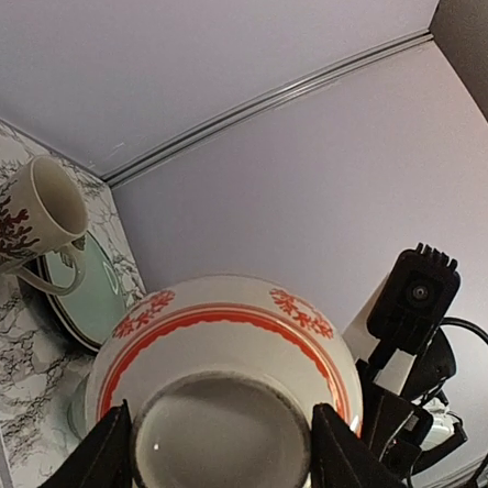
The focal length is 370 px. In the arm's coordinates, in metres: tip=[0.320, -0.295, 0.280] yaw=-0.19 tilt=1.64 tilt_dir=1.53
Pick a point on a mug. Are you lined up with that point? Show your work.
Mug: pixel (35, 215)
Going straight down, the gripper lands at: (220, 424)
Error right in the image: about -0.082 m
Error up in the image: about 0.223 m
Image right, in the arm's axes = (cos(yaw), sin(yaw)) = (cos(-0.19), sin(-0.19)) = (0.982, -0.189)
Image up, in the arm's axes = (-sin(yaw), cos(yaw)) = (0.189, 0.982)
Move = error right * image right + error up * image up = -0.082 * (0.982, -0.189) + 0.223 * (0.189, 0.982) = (-0.038, 0.234) m
Goal = tip + move = (0.320, -0.295) + (-0.038, 0.234) = (0.282, -0.061) m
Length of the move = sqrt((-0.038)^2 + 0.234^2) = 0.237 m
Lined up (within 0.02 m)? 0.237 >= 0.02, so no
